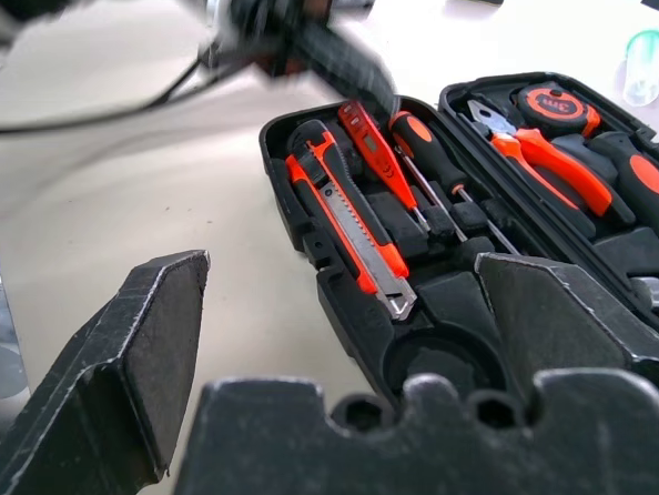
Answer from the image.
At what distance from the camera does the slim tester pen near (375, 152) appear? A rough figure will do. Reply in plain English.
29 cm from the camera.
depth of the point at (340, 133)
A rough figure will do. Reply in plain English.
Around 30 cm.
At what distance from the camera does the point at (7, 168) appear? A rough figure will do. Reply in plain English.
Close to 30 cm.
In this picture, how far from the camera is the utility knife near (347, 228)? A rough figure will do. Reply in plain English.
Somewhere near 26 cm.
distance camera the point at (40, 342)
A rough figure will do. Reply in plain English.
I'd estimate 22 cm.
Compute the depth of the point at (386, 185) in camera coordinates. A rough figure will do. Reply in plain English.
I'd estimate 29 cm.
